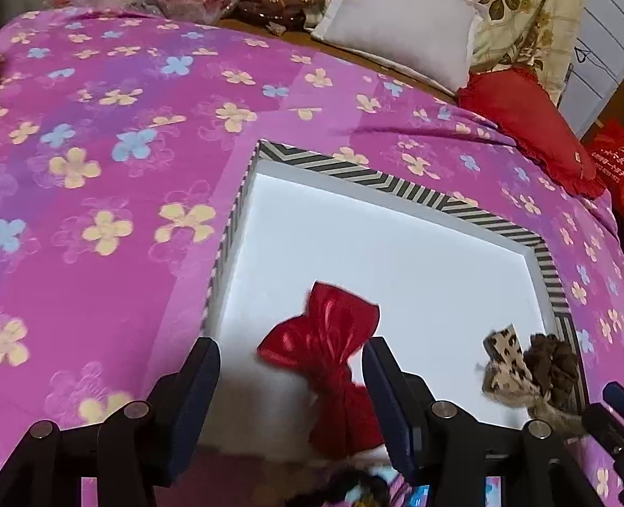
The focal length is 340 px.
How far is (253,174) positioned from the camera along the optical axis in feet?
0.848

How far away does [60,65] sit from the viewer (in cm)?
31.5

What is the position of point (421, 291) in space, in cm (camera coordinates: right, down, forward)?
(8.9, 3.0, 26.4)

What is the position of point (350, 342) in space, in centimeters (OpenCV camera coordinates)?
(2.3, 5.3, 19.5)

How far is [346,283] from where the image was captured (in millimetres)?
245

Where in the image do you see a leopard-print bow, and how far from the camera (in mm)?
(506,367), 220 mm

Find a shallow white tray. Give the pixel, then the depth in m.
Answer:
(347,170), 0.279 m

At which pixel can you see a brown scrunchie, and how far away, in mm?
(553, 362), 225 mm

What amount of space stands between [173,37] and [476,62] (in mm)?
802

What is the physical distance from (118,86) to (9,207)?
208 mm

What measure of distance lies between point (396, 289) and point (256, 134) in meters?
0.190

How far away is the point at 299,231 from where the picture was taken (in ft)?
0.857

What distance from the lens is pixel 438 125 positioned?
0.427m

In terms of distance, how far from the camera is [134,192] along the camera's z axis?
0.238 metres

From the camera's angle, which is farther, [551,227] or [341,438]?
[551,227]

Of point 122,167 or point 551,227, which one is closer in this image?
point 122,167

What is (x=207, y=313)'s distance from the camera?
164 mm

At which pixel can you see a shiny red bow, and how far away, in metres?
(325, 348), 0.186 metres

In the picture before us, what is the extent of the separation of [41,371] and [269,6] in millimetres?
771

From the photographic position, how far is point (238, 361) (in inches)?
7.44

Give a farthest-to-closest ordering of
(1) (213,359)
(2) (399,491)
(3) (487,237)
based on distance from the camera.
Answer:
(3) (487,237), (2) (399,491), (1) (213,359)
